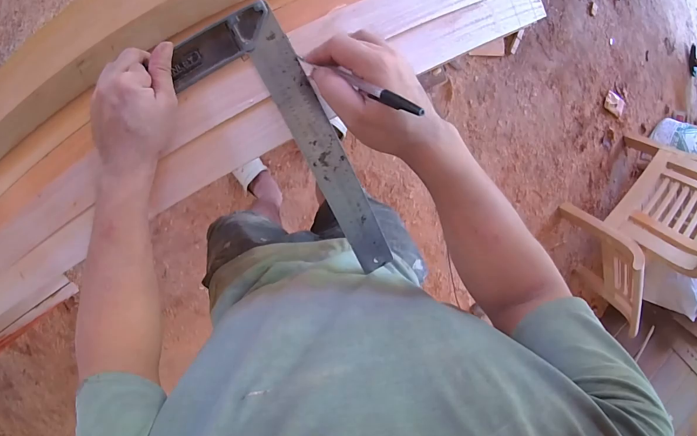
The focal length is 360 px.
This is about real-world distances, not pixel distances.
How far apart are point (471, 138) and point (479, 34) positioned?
3.617 ft

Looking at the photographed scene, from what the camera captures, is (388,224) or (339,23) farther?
(388,224)

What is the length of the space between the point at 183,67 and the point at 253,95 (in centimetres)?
8.0

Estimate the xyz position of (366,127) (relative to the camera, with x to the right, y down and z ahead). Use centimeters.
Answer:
(1.6, -7.5, 29.7)

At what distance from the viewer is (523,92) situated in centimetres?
139.5

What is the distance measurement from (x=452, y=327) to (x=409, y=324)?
0.041 m

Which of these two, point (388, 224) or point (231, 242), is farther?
point (388, 224)

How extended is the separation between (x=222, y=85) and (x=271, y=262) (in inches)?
10.83

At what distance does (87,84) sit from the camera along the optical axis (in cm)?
32.4

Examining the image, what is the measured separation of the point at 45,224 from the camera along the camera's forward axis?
0.330m

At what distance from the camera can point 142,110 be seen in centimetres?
27.5

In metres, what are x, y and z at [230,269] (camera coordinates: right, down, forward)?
(-0.179, 0.081, 0.530)

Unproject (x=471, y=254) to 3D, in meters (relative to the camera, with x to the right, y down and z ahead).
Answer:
(0.126, 0.038, 0.354)

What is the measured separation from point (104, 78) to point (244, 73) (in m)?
0.145

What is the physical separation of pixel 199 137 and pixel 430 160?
0.770 feet

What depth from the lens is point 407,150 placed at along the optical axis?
1.029 ft

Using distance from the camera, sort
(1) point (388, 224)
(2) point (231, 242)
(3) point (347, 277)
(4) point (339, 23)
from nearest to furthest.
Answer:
1. (4) point (339, 23)
2. (3) point (347, 277)
3. (2) point (231, 242)
4. (1) point (388, 224)

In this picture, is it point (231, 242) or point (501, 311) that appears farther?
point (231, 242)

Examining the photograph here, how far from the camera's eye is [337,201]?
0.415 m

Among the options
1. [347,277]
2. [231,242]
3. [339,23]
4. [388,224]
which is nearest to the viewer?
[339,23]

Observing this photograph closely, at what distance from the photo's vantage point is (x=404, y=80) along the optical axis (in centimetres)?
28.6

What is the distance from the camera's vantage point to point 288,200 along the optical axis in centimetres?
133.4

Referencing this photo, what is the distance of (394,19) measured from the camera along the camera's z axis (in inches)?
13.96
